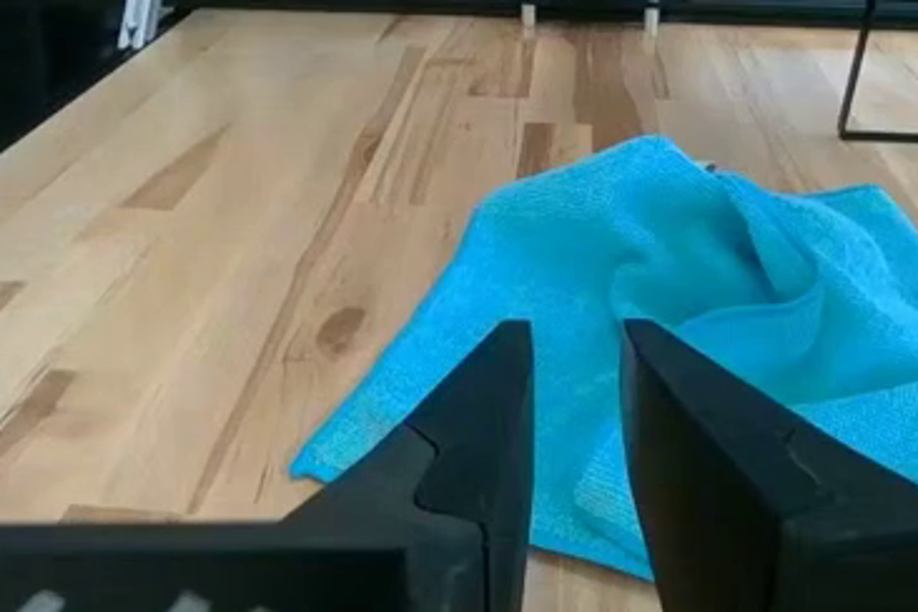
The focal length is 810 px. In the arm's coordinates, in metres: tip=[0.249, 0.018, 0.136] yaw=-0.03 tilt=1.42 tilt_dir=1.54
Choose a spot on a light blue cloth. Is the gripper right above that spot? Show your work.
Light blue cloth: at (798, 284)
Going straight down, the gripper lands: below the image
Error right in the image: about 0.101 m
Error up in the image: about 0.172 m
Image right, in the arm's axes = (cos(yaw), sin(yaw)) = (cos(-0.03), sin(-0.03)) = (1.000, -0.030)
Image up, in the arm's axes = (-sin(yaw), cos(yaw)) = (0.030, 1.000)
Move = error right * image right + error up * image up = 0.101 * (1.000, -0.030) + 0.172 * (0.030, 1.000) = (0.106, 0.169) m
Goal = tip + move = (0.249, 0.018) + (0.106, 0.169) = (0.355, 0.187) m
Distance to move = sqrt(0.106^2 + 0.169^2) = 0.199 m
Lined up (within 0.02 m)? 0.199 >= 0.02, so no
